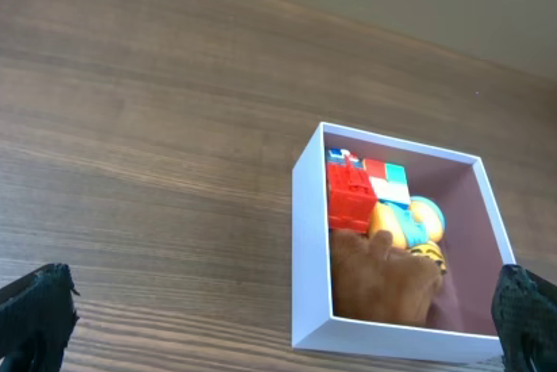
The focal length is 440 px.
the brown plush at column 385, row 279 left/right from fingers (millimetres; positive means right): 83
the brown plush at column 385, row 279 offset from the jaw tips along pointing direction (millimetres): 204
